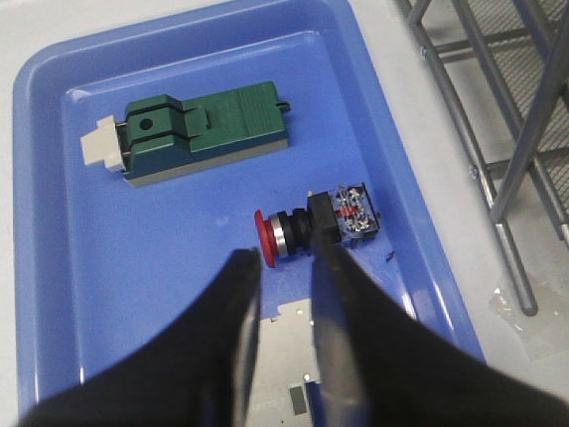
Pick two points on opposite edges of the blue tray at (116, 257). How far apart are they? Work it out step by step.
True size: about 26.4 cm
Opposite edges: (15, 215), (410, 169)
Size in the image = sqrt((410 - 15)^2 + (215 - 169)^2) = 398 px
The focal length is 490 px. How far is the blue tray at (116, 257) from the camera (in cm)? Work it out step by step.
Depth = focal length * true size / size in the image = 490 * 26.4 / 398 = 32.5 cm
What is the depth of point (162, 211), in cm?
35.0
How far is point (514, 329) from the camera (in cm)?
30.5
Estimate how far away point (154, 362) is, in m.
0.070
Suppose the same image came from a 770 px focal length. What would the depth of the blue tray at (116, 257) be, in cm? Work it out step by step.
Depth = focal length * true size / size in the image = 770 * 26.4 / 398 = 51.1 cm
